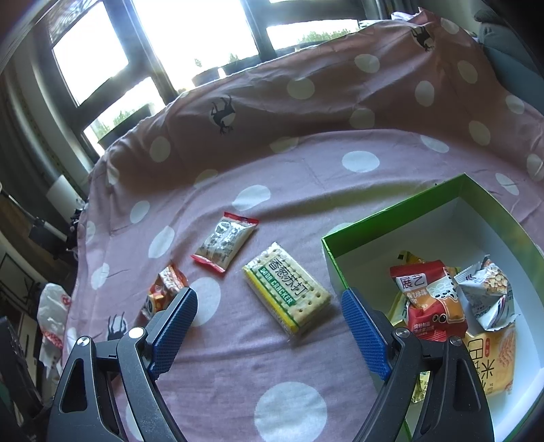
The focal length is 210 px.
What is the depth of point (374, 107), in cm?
37.5
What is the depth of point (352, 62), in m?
0.37
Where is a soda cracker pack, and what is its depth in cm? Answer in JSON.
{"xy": [289, 294], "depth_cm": 20.5}
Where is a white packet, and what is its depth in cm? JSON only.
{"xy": [224, 247], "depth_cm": 28.5}
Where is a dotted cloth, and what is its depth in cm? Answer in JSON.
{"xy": [306, 177], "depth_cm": 34.5}
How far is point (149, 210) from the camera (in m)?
0.45
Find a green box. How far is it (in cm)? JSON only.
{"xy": [401, 211], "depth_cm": 17.1}
